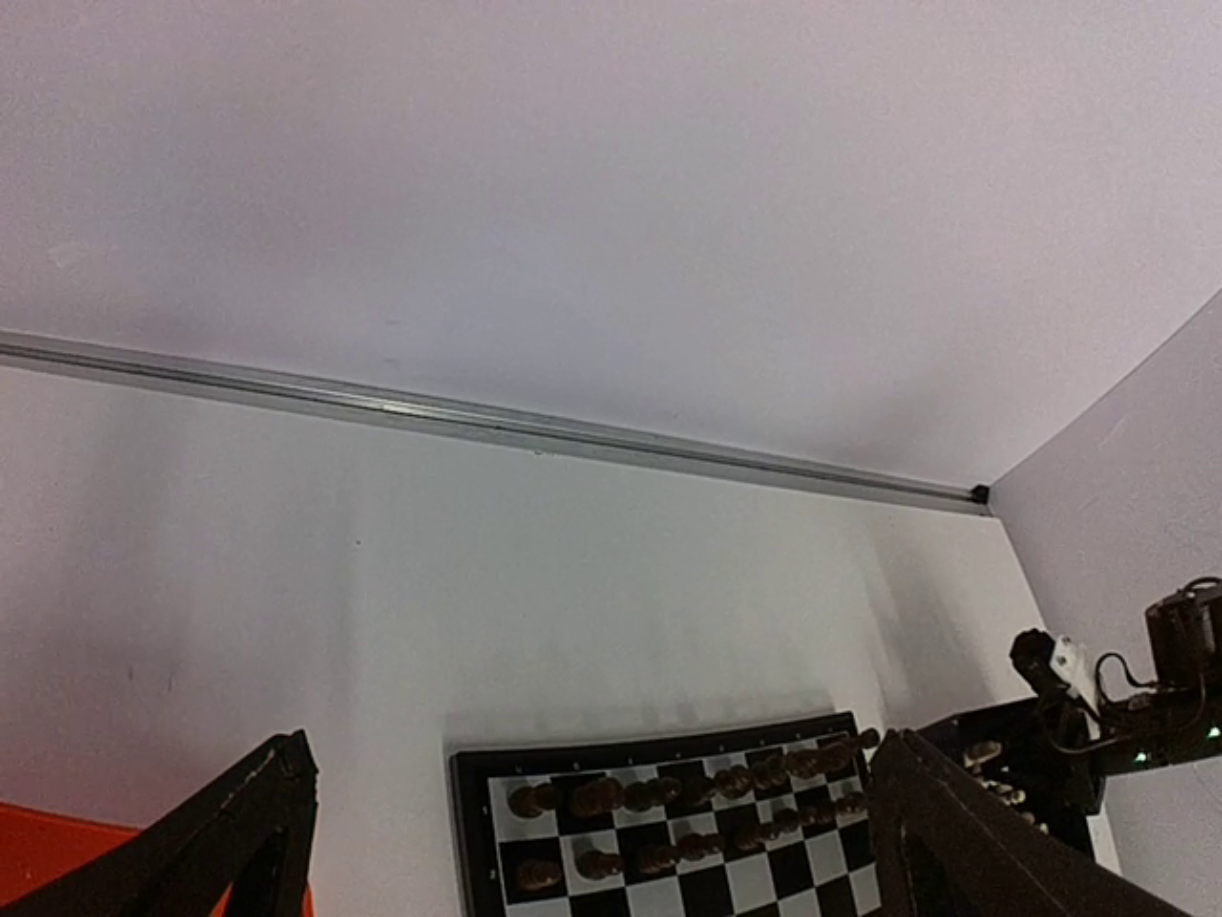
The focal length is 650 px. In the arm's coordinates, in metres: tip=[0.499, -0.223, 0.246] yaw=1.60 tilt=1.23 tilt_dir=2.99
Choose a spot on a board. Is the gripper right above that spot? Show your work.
Board: pixel (816, 870)
Where the gripper would land: (359, 859)
Error right in the image ~ 0.262 m
Error up in the image ~ 0.004 m
Image right, in the arm's axes = (cos(yaw), sin(yaw)) = (cos(1.60), sin(1.60)) = (-0.029, 1.000)
Image up, in the arm's axes = (-sin(yaw), cos(yaw)) = (-1.000, -0.029)
Move = error right * image right + error up * image up = 0.262 * (-0.029, 1.000) + 0.004 * (-1.000, -0.029) = (-0.012, 0.262) m
Target = tip + move = (0.499, -0.223) + (-0.012, 0.262) = (0.487, 0.039) m
Distance to move = sqrt((-0.012)**2 + 0.262**2) = 0.262 m
Lined up (within 0.02 m)? 0.262 >= 0.02, so no
